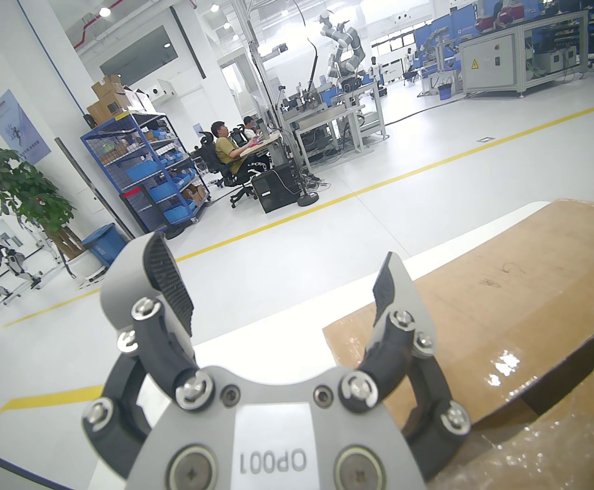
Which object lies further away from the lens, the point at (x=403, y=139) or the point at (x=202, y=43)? the point at (x=202, y=43)
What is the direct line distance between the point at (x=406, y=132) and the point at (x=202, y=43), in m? approximately 4.47 meters
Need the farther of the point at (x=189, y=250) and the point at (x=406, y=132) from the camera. the point at (x=406, y=132)
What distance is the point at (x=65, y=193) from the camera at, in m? approximately 2.89 meters
